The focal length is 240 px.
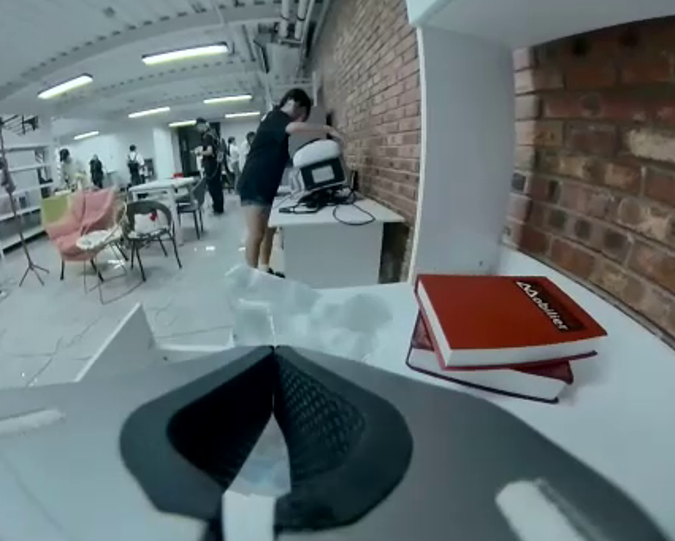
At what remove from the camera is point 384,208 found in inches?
48.24

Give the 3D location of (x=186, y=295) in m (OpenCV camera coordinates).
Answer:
(-1.153, 0.233, 1.623)

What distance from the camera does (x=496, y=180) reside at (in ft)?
1.506

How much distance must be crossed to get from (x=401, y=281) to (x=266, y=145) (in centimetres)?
117.2

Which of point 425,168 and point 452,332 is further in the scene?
point 425,168

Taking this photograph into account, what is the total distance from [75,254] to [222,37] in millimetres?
3364

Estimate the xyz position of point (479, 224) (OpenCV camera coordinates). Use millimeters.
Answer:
(308, -89, 496)

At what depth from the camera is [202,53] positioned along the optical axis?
6.411ft

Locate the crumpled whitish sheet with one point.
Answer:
[295, 303]

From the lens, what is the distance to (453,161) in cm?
42.0

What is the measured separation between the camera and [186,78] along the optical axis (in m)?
2.813

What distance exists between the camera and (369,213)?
113.5 centimetres

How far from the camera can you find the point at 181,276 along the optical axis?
1.862 meters

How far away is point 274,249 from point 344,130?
1406 millimetres

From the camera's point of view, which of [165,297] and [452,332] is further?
[165,297]

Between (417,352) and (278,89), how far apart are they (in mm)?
3273

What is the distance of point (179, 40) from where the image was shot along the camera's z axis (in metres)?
1.839

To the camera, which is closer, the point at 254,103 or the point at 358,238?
the point at 358,238
